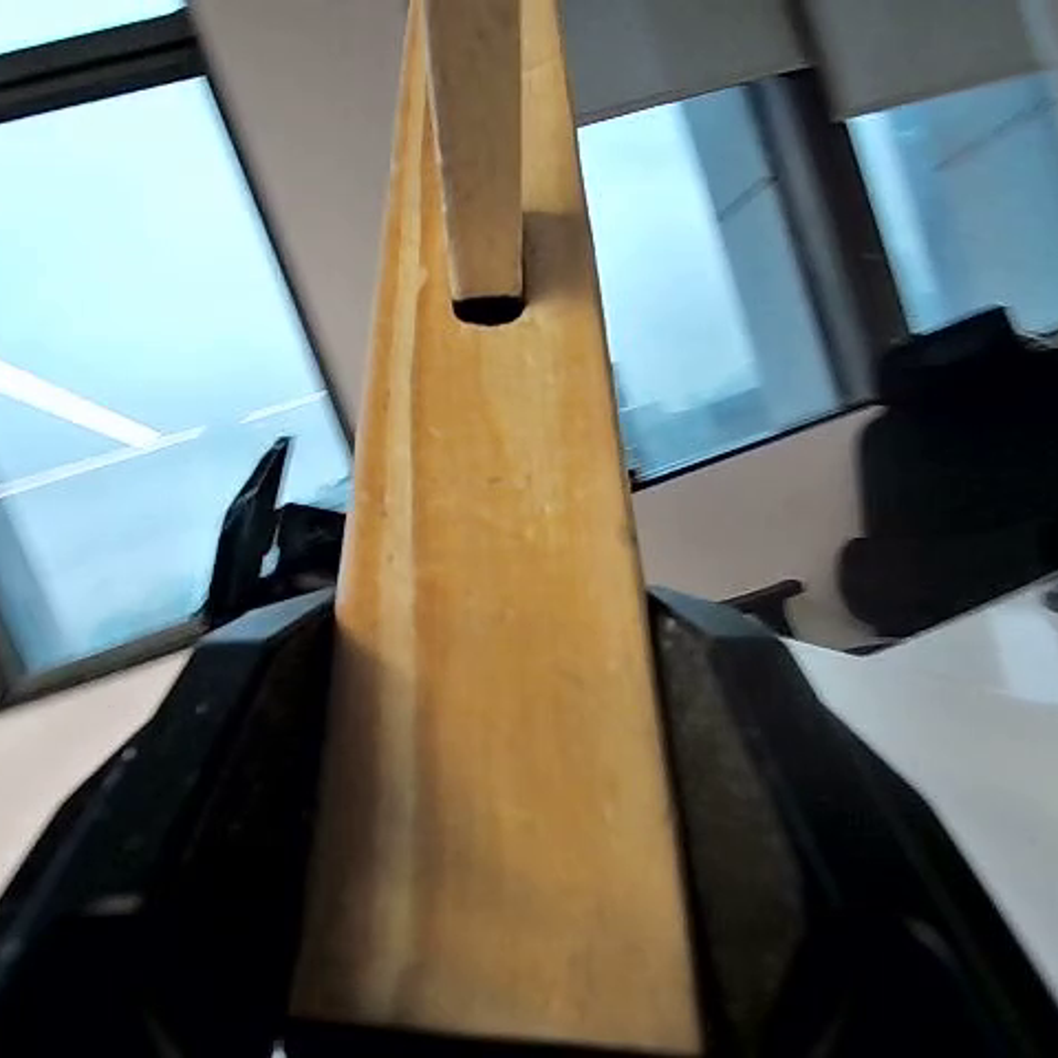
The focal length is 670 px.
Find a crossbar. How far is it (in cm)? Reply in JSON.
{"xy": [483, 153], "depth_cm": 9.0}
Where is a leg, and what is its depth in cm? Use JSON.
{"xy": [488, 662], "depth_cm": 8.2}
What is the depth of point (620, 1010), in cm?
6.5
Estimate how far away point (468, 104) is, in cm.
8.6
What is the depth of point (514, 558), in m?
0.09
